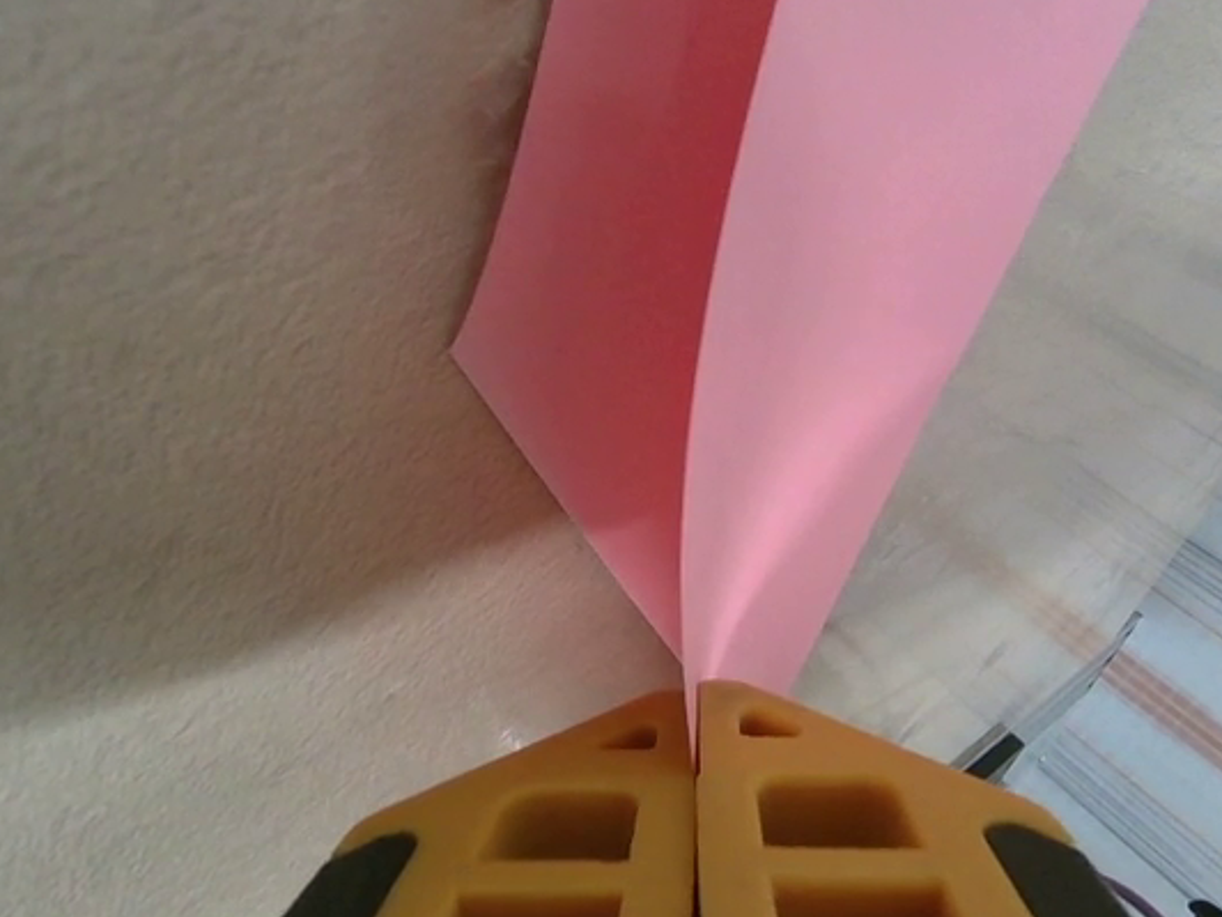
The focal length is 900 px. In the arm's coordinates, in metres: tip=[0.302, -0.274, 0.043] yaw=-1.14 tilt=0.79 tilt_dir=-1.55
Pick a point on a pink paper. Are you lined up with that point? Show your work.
Pink paper: at (823, 67)
Where the gripper would land, going straight down: (540, 569)
Gap right in the image ≈ 0.041 m
Gap up in the image ≈ 0.051 m
Image right, in the arm's axes = (cos(yaw), sin(yaw)) = (cos(-1.14), sin(-1.14)) = (0.418, -0.909)
Image up, in the arm's axes = (-sin(yaw), cos(yaw)) = (0.909, 0.418)
Move = gap right × image right + gap up × image up = 0.041 × (0.418, -0.909) + 0.051 × (0.909, 0.418) = (0.063, -0.016) m
Target = tip + move = (0.302, -0.274) + (0.063, -0.016) = (0.365, -0.290) m
Length of the move = √(0.063² + (-0.016)²) = 0.065 m
Lined up (within 0.02 m)? 0.065 ≥ 0.02, so no
